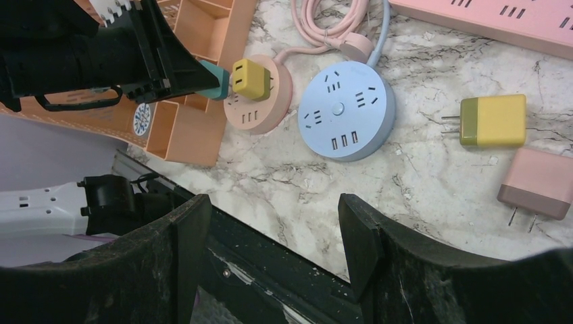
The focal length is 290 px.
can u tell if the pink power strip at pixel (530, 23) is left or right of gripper right
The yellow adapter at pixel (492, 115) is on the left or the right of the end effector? right
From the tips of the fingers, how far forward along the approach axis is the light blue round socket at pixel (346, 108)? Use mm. 165 mm
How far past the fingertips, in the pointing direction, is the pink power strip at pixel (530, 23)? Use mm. 144 mm
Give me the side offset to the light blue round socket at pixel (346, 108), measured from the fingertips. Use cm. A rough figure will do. 7 cm right
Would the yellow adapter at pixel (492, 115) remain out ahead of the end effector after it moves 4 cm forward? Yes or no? yes
